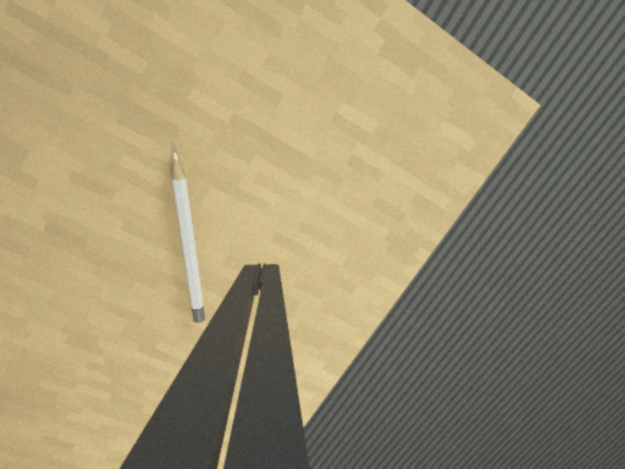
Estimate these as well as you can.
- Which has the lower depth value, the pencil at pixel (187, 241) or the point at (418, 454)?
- The pencil at pixel (187, 241)
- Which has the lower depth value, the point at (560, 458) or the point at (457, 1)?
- The point at (457, 1)
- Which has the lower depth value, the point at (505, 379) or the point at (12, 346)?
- The point at (12, 346)
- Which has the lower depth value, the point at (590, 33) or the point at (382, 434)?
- The point at (590, 33)
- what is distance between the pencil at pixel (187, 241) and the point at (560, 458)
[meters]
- Approximately 1.845m
